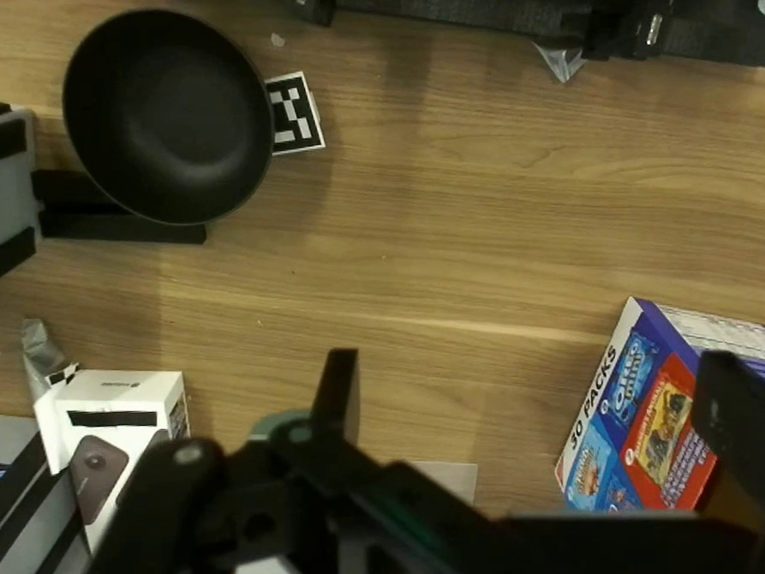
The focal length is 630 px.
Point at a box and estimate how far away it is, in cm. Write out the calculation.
Pixel: (116, 411)
Opposite edges: (69, 469), (186, 409)
Size in pixels = sqrt((186 - 69)^2 + (469 - 409)^2) = 131 px
Actual size ≈ 13.5 cm
Distance = focal length * actual size / size in pixels = 630 * 13.5 / 131 = 64.9 cm
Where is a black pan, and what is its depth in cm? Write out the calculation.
Pixel: (165, 104)
Opposite edges: (98, 186), (237, 47)
Size in pixels = sqrt((237 - 98)^2 + (186 - 47)^2) = 197 px
Actual size ≈ 16.8 cm
Distance = focal length * actual size / size in pixels = 630 * 16.8 / 197 = 53.7 cm
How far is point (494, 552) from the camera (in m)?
0.08
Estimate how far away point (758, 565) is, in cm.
7.5
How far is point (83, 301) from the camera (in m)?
0.66
